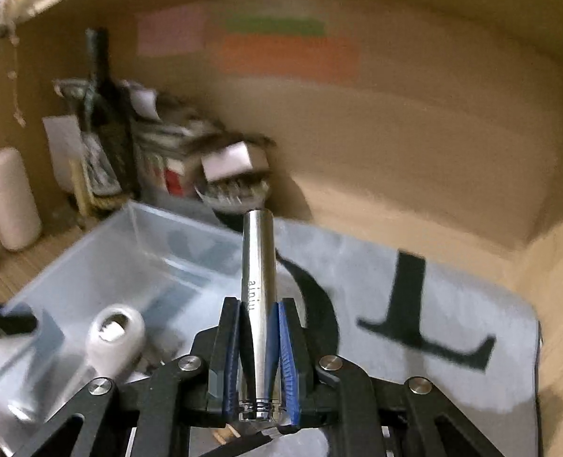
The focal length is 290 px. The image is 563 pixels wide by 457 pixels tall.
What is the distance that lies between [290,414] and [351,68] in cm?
38.3

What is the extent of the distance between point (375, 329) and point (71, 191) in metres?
0.533

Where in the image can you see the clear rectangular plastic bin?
(150, 250)

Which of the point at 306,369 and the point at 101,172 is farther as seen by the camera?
the point at 101,172

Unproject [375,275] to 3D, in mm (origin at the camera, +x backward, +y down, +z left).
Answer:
(-342, 57, -116)

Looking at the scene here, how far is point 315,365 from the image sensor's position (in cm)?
7.9

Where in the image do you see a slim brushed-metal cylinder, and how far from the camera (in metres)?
(259, 283), 0.121 metres

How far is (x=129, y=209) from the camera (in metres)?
0.286

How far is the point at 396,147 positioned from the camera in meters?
0.366

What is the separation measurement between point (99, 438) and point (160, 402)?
0.063ft

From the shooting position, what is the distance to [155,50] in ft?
1.337

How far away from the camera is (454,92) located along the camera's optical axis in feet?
0.969

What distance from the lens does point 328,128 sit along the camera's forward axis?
15.33 inches

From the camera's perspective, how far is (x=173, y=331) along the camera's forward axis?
0.252 m

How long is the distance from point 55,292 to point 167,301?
11.8cm

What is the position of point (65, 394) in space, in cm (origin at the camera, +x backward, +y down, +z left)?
(-17.0, 14.4, 18.4)

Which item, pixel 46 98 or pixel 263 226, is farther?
pixel 46 98

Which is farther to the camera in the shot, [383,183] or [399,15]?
[383,183]

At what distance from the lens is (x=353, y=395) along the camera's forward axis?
65mm
